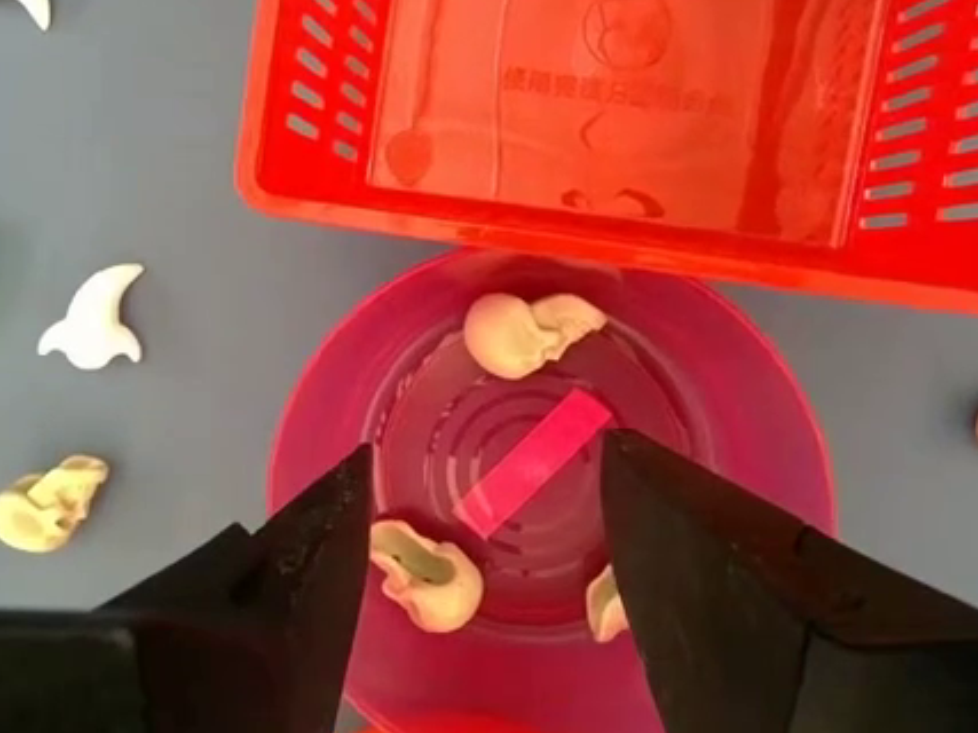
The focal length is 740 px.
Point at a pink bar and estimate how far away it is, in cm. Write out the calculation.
Position in the image: (543, 461)
Edges: (465, 525), (599, 400)
Size in the image = √((599 - 465)² + (525 - 400)²) = 183 px
True size ≈ 4.9 cm
Distance from the camera = focal length · true size / size in the image = 740 · 4.9 / 183 = 19.8 cm
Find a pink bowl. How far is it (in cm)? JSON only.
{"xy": [761, 411], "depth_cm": 16.1}
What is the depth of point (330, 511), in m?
0.077
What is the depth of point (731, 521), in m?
0.073
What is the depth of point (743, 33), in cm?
18.5
